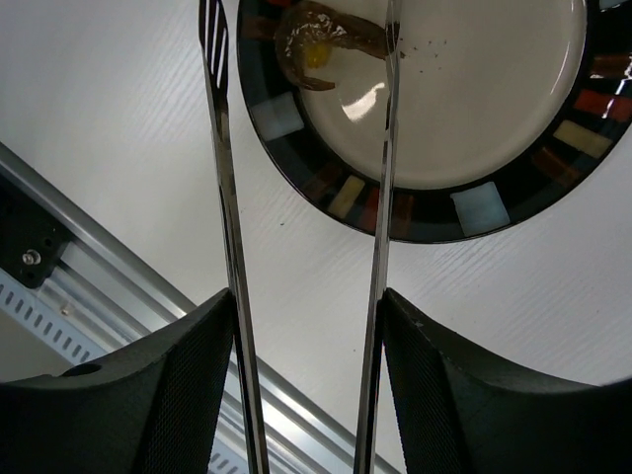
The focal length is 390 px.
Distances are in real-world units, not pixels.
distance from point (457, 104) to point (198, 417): 21.4 cm
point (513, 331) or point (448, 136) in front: point (448, 136)
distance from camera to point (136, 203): 29.9 cm
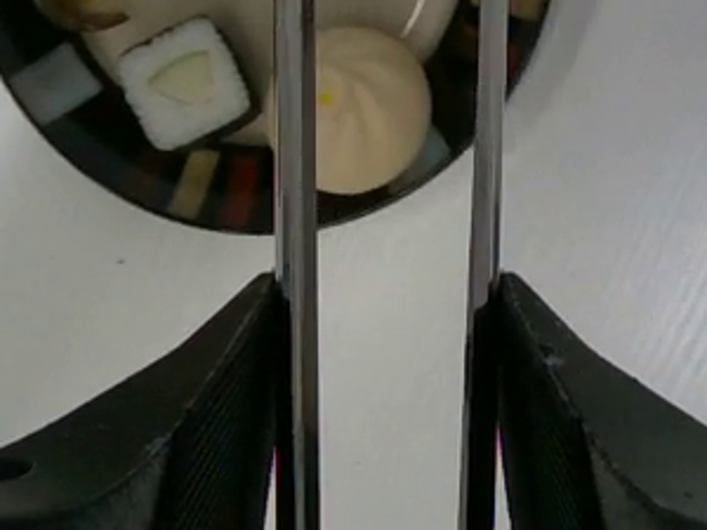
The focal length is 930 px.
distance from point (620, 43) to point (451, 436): 17.0 cm
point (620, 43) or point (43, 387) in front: point (620, 43)
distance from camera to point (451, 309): 36.8 cm
